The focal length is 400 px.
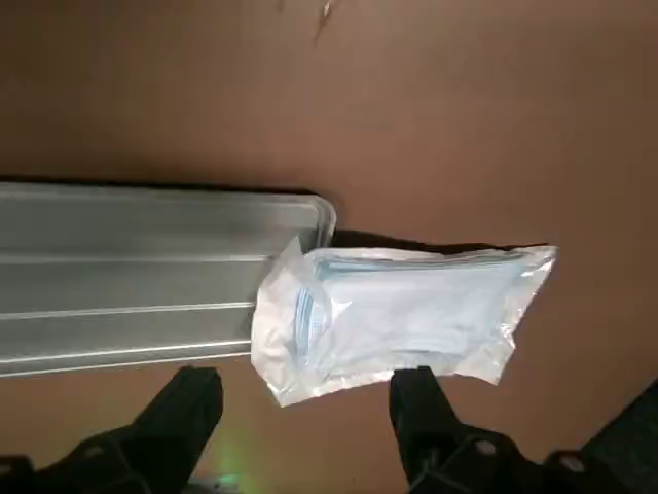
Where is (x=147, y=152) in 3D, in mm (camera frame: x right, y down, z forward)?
(-102, -54, 218)

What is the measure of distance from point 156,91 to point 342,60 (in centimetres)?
9.8

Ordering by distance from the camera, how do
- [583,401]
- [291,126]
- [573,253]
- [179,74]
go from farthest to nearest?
[583,401]
[573,253]
[291,126]
[179,74]

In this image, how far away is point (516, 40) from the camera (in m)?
0.230

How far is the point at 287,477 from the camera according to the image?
492 millimetres

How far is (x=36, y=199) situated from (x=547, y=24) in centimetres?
30.6

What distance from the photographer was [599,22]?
236 mm

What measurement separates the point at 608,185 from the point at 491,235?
10.2cm

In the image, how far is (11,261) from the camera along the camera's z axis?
0.234m

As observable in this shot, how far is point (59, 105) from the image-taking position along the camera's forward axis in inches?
7.65

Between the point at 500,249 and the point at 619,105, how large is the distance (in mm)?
130

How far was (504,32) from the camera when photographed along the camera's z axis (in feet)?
0.741

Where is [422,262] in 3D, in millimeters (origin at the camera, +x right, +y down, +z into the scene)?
(67, 9, 297)

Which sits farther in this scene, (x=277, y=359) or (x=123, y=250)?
(x=277, y=359)

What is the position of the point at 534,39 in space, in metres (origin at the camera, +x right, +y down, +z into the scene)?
(0.119, -0.125, 0.233)

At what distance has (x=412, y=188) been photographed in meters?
0.276

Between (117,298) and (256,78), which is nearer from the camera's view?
(256,78)

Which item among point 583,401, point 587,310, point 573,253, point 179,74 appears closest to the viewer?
point 179,74

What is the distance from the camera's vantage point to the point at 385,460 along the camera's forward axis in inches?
20.89

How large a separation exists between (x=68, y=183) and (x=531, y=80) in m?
0.281

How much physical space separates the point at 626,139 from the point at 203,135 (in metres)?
0.302

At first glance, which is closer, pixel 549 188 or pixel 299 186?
pixel 299 186

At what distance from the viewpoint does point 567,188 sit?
12.23 inches
